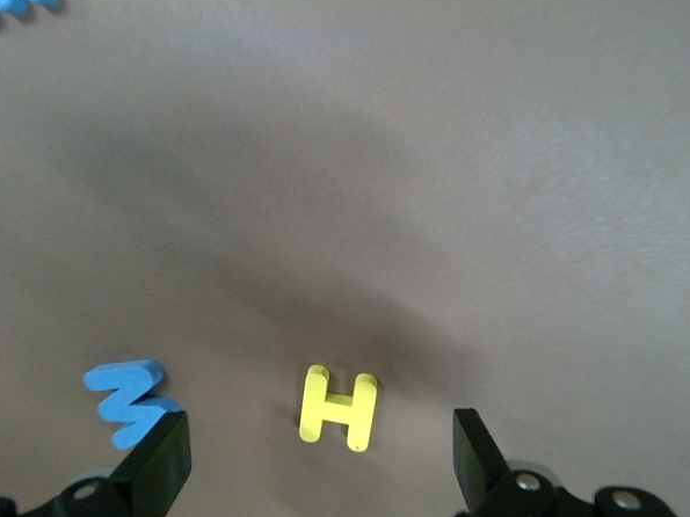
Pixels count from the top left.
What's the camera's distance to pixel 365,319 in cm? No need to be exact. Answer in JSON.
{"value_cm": 18}
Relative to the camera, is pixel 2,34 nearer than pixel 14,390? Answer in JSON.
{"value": true}
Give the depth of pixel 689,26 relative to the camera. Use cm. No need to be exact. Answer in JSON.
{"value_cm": 15}
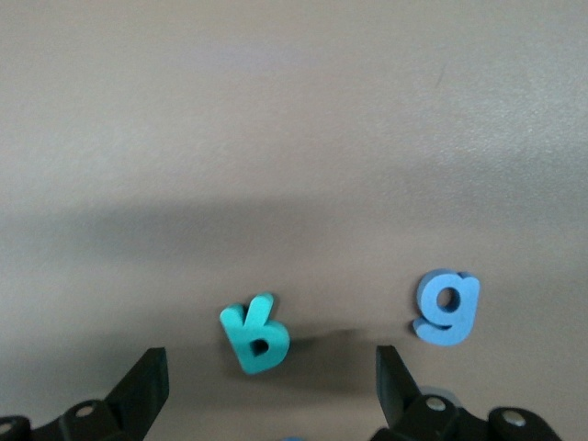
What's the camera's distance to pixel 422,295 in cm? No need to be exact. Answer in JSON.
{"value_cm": 16}
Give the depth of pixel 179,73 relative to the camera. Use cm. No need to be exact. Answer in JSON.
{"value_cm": 17}
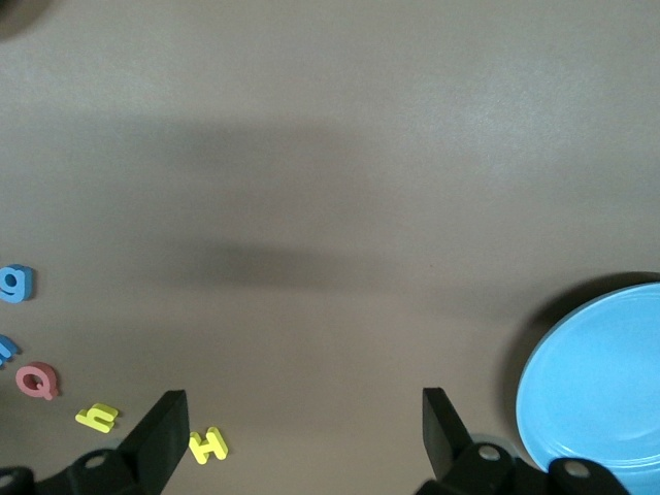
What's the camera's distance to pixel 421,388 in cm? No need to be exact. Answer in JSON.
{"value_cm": 34}
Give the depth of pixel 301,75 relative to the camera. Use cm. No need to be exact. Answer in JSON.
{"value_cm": 28}
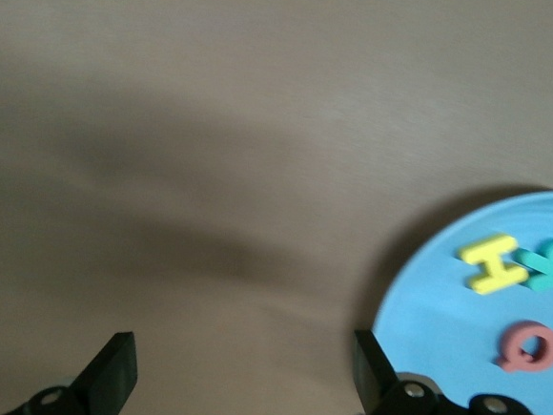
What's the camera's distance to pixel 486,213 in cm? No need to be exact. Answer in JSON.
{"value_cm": 20}
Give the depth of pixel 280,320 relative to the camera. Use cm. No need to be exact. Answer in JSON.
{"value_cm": 24}
